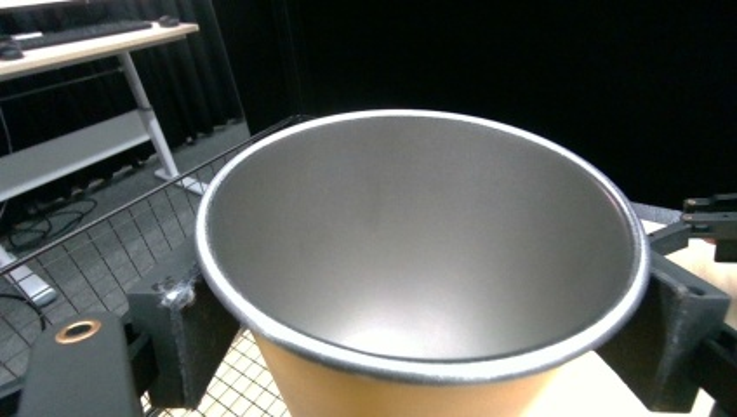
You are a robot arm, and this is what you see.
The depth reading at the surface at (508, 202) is 10 cm.
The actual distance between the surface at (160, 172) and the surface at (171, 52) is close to 70 cm.
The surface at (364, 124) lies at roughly 10 cm from the camera.
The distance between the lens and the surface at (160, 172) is 209 cm.
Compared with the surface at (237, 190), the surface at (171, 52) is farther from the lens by 208 cm.
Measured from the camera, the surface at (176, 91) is 226 cm away.
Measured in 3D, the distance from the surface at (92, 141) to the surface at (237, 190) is 212 cm.
